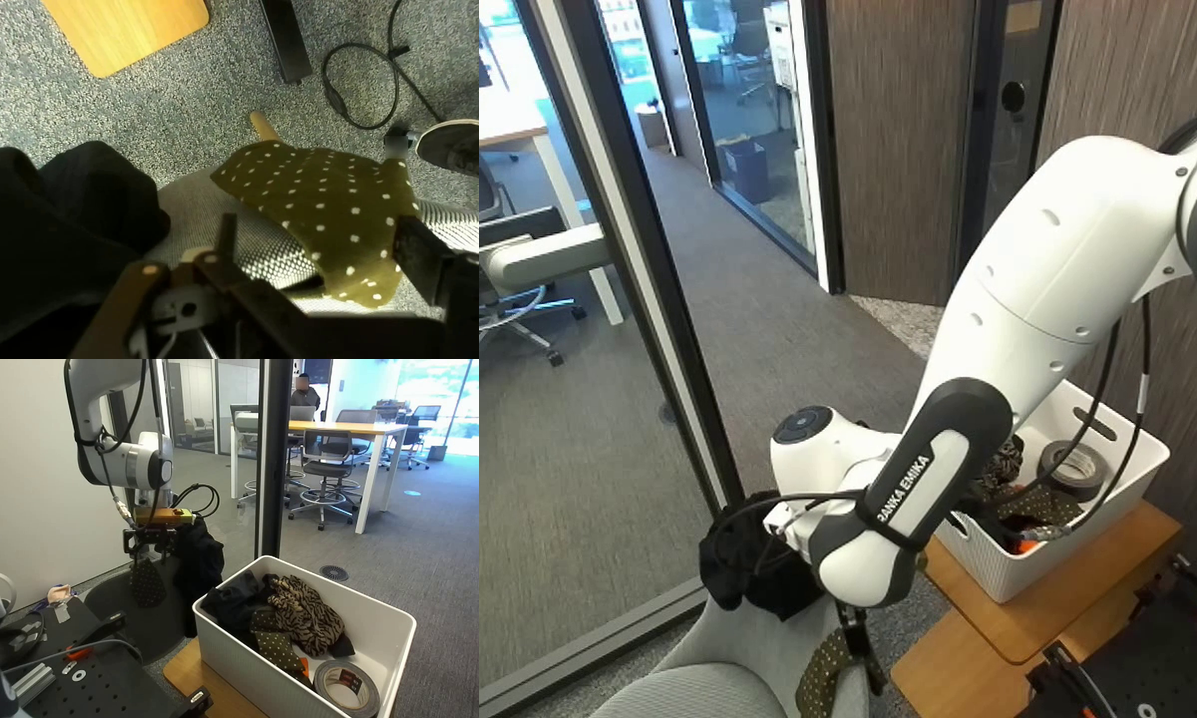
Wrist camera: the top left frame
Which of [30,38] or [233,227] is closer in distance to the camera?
[233,227]

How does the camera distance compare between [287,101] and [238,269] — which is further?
[287,101]

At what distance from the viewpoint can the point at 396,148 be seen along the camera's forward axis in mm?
1012

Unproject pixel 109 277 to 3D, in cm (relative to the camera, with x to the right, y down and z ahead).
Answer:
(-4.4, 3.3, 12.4)

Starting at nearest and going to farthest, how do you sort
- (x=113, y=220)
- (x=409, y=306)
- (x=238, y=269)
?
(x=238, y=269) < (x=113, y=220) < (x=409, y=306)

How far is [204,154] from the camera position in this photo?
96.6cm

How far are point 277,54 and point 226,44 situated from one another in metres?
0.130

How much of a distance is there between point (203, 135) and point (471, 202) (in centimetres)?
88.0

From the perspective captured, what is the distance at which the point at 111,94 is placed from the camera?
0.897 m

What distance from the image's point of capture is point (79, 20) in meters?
0.830

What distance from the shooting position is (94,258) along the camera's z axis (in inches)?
4.95

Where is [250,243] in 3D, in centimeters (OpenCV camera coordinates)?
(0.5, 3.0, 17.0)

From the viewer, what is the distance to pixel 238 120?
95.9 cm

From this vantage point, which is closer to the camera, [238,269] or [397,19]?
[238,269]

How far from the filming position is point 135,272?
0.111 m

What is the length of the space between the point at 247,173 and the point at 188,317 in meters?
0.124

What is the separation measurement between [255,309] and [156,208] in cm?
15.6

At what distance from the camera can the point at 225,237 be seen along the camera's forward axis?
0.137m

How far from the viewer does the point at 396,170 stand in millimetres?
190

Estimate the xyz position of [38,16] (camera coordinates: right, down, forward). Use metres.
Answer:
(-0.447, -0.363, 0.832)

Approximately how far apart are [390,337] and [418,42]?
3.609ft

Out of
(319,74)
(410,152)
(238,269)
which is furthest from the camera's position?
(410,152)

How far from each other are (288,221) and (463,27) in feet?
3.695
